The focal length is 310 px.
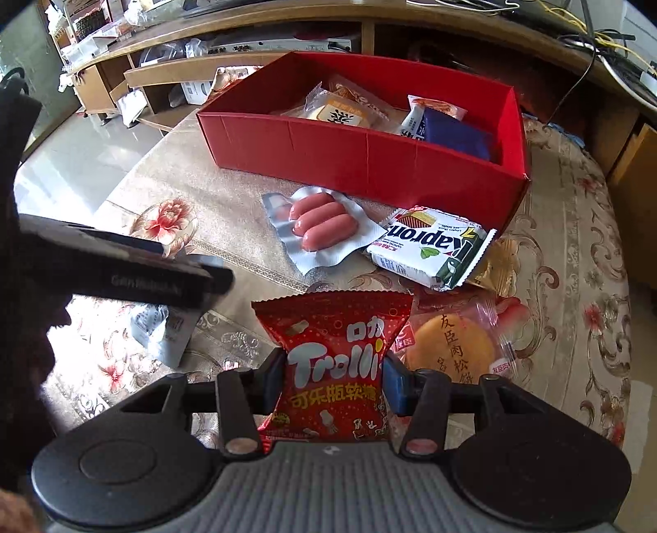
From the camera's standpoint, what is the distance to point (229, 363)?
19.1 cm

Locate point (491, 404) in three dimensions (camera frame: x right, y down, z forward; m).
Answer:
(0.043, 0.032, 0.070)

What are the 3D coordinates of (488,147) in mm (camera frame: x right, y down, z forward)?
(148, -130, 241)

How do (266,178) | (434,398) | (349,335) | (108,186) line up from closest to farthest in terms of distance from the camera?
(434,398) < (349,335) < (266,178) < (108,186)

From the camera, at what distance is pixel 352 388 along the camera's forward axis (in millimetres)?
128

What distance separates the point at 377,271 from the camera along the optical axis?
0.217 meters

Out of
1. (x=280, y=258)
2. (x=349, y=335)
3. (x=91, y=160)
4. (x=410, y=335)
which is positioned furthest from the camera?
(x=91, y=160)

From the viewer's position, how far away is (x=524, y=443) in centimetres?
5.0

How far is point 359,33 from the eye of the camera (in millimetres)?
352

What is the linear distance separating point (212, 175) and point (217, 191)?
1.15 inches

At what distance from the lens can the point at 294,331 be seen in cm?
13.7

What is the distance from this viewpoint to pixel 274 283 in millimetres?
218

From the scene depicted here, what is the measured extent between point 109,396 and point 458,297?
27.2cm

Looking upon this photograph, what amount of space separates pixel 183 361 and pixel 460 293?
200 mm

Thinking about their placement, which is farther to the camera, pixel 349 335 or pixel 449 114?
pixel 449 114

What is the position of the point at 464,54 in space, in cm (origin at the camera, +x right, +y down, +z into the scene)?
(20.0, -34.7, 33.1)

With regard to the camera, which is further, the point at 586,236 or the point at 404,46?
the point at 404,46

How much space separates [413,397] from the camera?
9.5 cm

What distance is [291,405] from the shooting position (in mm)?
123

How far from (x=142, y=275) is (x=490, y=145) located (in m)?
0.298

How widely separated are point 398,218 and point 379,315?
0.109m

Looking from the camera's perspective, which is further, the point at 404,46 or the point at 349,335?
the point at 404,46

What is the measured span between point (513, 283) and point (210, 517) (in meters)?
0.232
